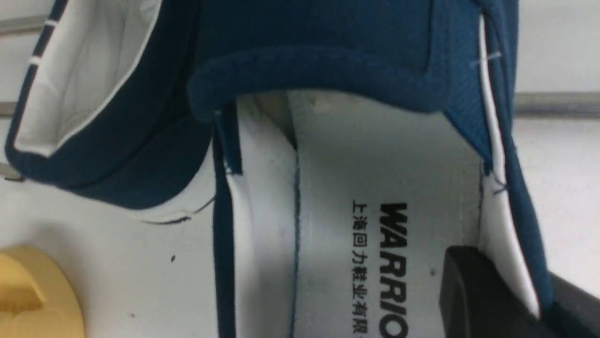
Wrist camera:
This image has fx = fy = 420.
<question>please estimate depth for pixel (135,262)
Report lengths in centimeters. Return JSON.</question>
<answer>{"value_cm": 31.9}</answer>
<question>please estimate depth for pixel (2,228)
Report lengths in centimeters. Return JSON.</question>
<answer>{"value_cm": 40.0}</answer>
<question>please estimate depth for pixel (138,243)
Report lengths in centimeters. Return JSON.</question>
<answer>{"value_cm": 32.2}</answer>
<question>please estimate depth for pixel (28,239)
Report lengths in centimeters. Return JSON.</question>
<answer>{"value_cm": 38.0}</answer>
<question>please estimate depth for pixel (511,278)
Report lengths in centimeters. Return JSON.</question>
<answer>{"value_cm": 9.1}</answer>
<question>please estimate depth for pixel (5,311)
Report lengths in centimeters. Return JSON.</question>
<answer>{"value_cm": 31.3}</answer>
